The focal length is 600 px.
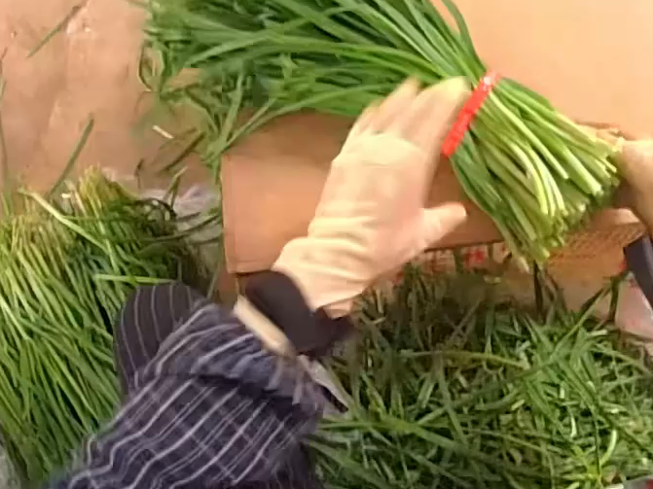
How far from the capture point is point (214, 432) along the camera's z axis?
0.335 metres

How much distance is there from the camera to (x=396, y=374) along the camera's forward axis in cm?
67.8

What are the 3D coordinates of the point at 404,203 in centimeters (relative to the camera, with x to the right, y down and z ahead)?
(5.1, -2.6, 38.8)

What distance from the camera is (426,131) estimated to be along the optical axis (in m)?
0.396

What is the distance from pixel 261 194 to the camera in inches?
22.06

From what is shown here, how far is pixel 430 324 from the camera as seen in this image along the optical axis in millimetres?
699

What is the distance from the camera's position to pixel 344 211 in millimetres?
387

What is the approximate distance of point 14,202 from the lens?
103.5 cm

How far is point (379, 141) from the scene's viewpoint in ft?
1.320

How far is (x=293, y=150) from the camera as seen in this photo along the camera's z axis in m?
0.567
